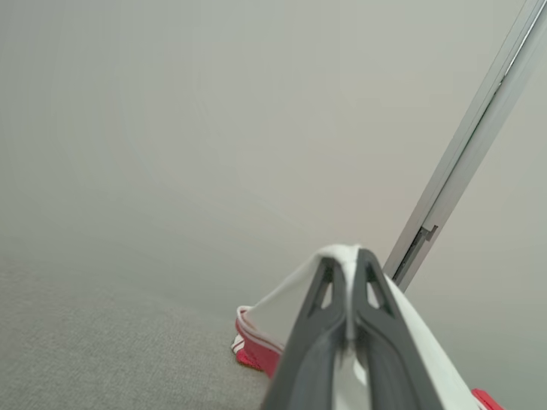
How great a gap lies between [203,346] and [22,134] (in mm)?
534

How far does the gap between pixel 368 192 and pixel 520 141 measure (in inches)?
11.53

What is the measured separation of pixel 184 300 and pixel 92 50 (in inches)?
17.61

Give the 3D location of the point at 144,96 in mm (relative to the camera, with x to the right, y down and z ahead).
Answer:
(-200, -171, 658)

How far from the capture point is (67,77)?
2.176 ft

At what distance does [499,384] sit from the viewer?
73.1cm

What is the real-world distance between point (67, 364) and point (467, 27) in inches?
26.67

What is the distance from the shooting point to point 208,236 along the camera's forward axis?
712 mm

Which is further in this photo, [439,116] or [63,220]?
[63,220]

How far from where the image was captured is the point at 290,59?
2.024 feet

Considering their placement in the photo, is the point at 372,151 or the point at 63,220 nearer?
the point at 372,151

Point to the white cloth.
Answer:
(451, 400)

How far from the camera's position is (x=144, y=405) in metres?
0.278

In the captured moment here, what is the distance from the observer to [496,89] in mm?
588

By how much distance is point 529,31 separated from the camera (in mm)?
555

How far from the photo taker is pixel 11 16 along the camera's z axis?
0.648 meters

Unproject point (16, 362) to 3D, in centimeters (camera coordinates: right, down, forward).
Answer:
(-17.8, 11.1, 28.7)
